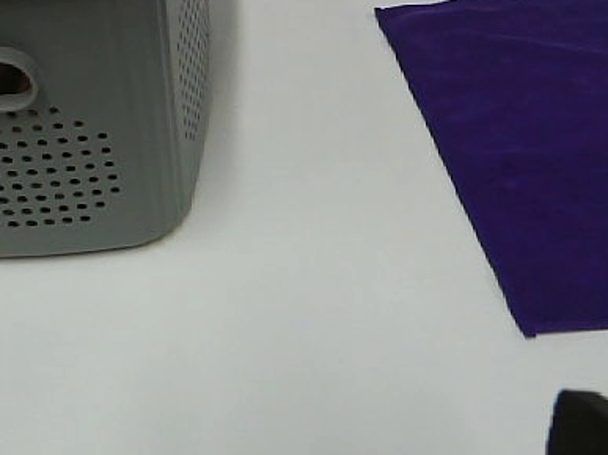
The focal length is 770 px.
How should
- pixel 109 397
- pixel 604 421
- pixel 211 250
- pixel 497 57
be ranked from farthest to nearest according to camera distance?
pixel 497 57 > pixel 211 250 > pixel 109 397 > pixel 604 421

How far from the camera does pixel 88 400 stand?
396mm

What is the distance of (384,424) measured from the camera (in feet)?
1.281

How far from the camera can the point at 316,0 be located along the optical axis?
65.2 cm

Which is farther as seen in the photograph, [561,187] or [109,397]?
[561,187]

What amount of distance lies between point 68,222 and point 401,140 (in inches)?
9.09

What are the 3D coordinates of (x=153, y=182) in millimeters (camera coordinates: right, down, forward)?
(-85, -25, 430)

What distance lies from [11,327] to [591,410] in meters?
0.377

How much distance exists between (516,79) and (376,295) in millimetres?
225

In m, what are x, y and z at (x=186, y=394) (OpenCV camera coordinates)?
(-0.061, 0.088, 0.400)

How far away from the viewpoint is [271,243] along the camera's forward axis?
471 millimetres

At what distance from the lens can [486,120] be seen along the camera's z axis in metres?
0.547

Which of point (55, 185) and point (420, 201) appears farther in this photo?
point (420, 201)

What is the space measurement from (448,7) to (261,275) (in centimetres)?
31.0

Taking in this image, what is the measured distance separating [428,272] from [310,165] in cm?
11.3

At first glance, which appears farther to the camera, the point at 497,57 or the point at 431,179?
the point at 497,57

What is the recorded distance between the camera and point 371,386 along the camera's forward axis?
1.329 ft

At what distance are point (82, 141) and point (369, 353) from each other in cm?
18.8

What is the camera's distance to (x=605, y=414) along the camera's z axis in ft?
0.364

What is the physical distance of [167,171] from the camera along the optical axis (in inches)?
17.11

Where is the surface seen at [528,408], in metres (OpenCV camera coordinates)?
(0.111, 0.091, 0.398)

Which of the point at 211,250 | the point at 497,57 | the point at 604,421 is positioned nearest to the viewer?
the point at 604,421

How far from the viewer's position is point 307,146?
531mm
